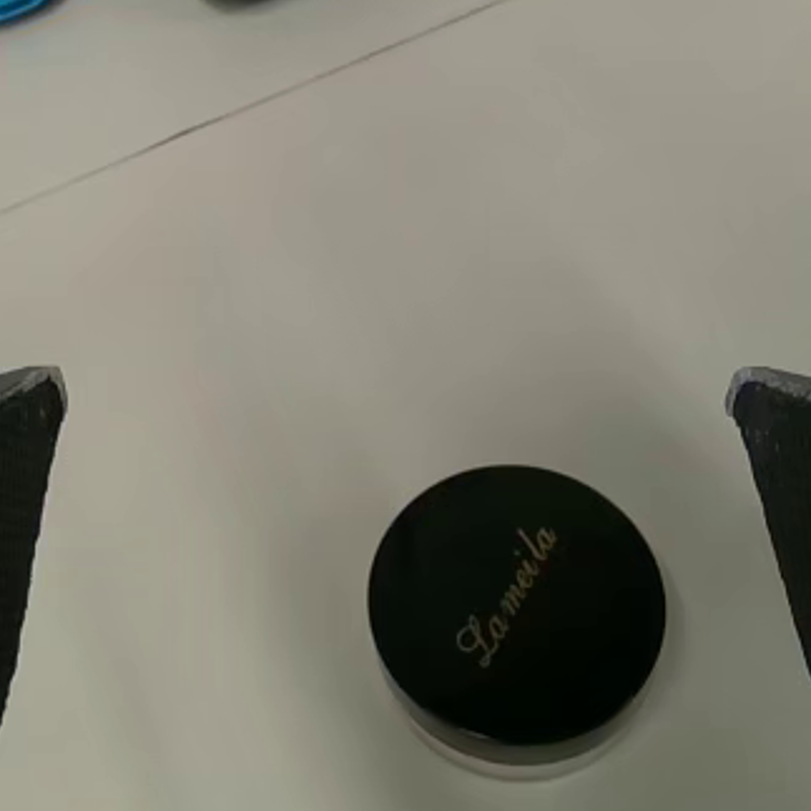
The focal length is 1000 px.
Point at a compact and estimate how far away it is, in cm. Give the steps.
Position in the image: (518, 591)
Endpoints: (517, 468), (517, 774)
Size in pixels = 774 - 468 = 306 px
True size ~ 5.1 cm
Distance from the camera = focal length * true size / size in pixels = 1000 * 5.1 / 306 = 16.7 cm
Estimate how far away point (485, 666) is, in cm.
16.2
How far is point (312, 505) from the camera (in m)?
0.207
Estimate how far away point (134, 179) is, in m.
0.288
